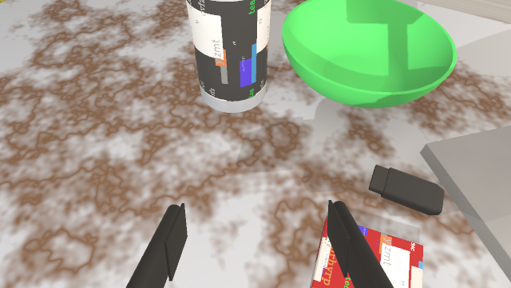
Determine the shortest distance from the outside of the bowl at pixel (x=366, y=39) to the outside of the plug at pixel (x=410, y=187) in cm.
5
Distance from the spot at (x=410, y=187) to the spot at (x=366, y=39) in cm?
19
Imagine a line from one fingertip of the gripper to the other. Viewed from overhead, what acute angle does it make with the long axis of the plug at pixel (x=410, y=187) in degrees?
26
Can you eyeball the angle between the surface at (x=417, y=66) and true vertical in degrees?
47
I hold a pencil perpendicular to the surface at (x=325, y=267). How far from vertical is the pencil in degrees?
0
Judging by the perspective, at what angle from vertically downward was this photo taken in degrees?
38
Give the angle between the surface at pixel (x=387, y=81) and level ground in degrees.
6
